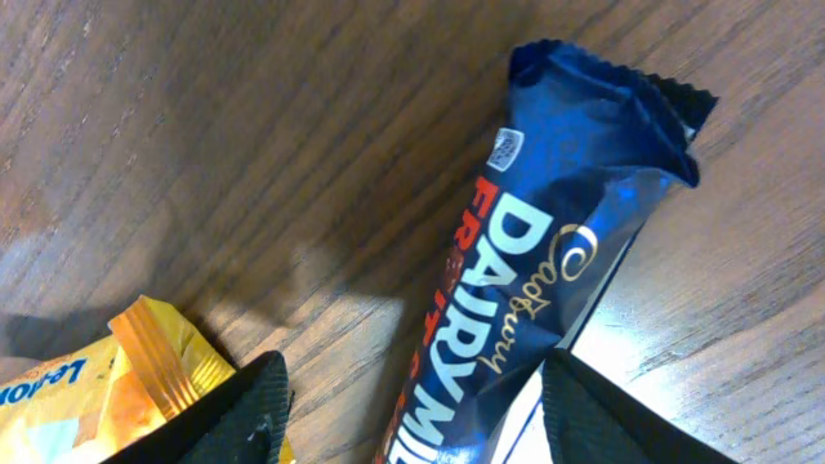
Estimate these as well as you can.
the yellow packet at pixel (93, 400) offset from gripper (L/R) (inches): left 2.8
